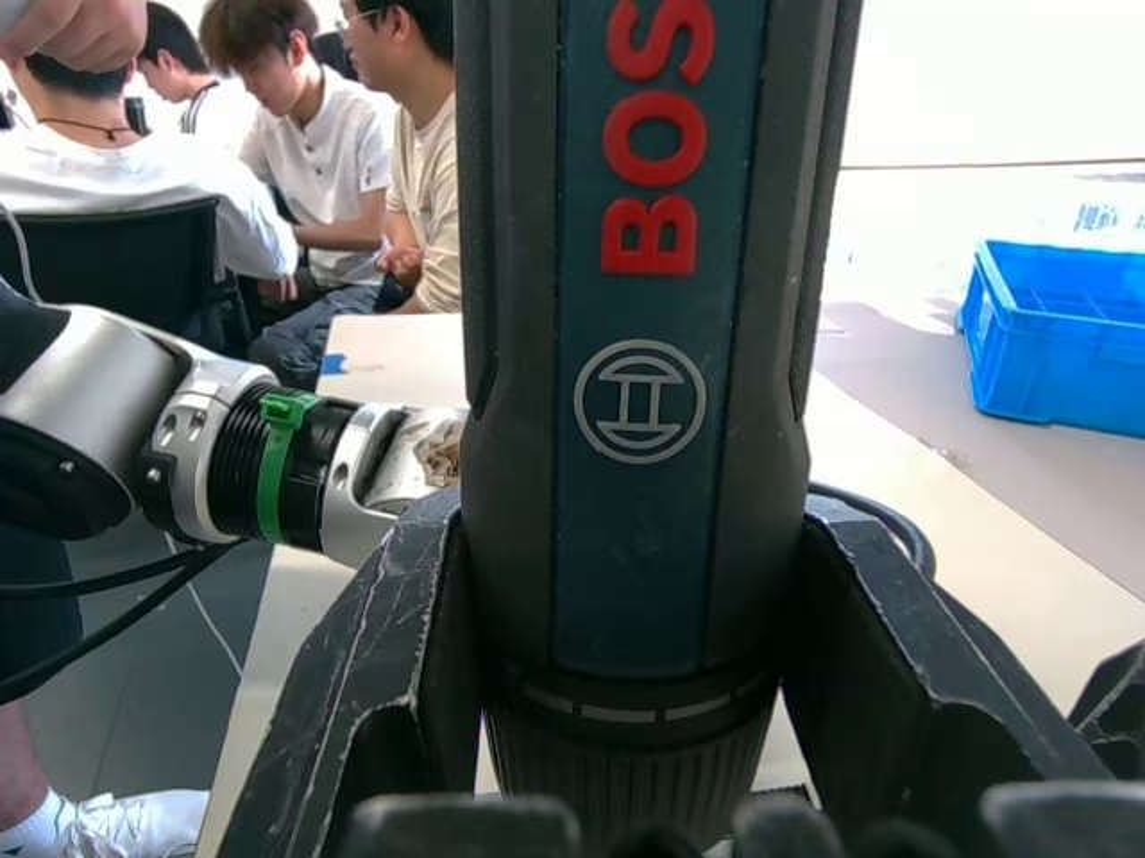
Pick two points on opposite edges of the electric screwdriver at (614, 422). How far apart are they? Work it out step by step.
Physical span ≈ 3.1 cm
Edge pixels: (471, 422), (802, 422)
Span in pixels = 802 − 471 = 331 px
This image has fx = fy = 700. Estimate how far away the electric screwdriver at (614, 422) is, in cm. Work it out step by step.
Depth = focal length × physical span / span in pixels = 700 × 3.1 / 331 = 6.6 cm
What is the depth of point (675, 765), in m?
0.08
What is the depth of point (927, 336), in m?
0.68
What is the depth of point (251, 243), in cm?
124.7
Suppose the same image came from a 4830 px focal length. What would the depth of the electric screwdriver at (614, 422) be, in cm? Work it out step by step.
Depth = focal length × physical span / span in pixels = 4830 × 3.1 / 331 = 45.2 cm
